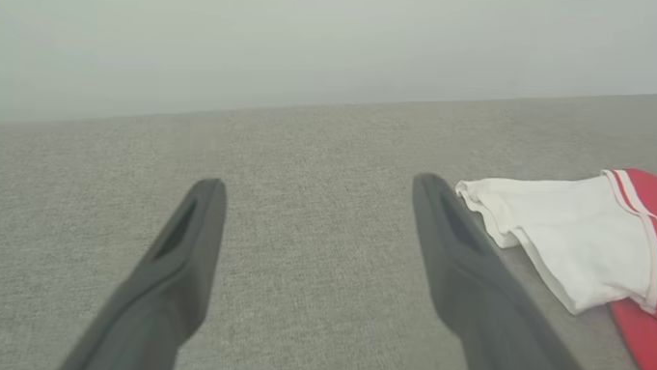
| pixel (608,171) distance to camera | 35.6 centimetres |
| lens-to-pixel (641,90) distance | 75.4 centimetres |
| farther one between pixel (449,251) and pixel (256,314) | pixel (256,314) |
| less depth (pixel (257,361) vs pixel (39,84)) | pixel (257,361) |
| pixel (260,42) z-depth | 59.1 centimetres |
